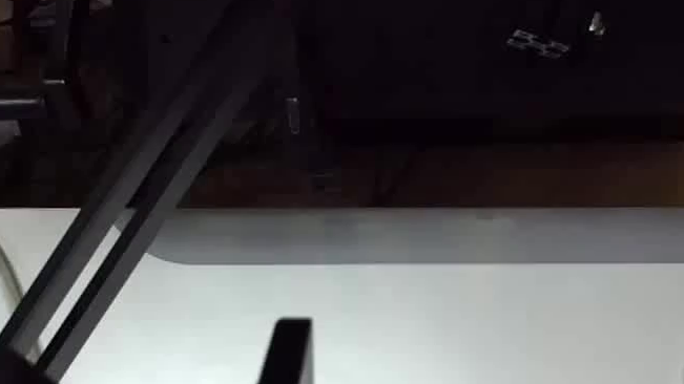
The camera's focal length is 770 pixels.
From the viewpoint of this photo, the surface at (247,347) is 48.4 cm away.
The distance between the lens and the surface at (683,308) is 47.6 cm.
The distance separating the surface at (630,17) and the surface at (120,352) is roughly 42.0 cm.
The camera sees the surface at (538,354) at a depth of 47.7 cm.
The surface at (188,288) lies at roughly 48.9 cm from the camera.
The camera's distance to the surface at (630,17) is greater than its distance to the surface at (649,261) by 7.7 cm.
From the viewpoint of this photo, the surface at (120,352) is 48.7 cm away.
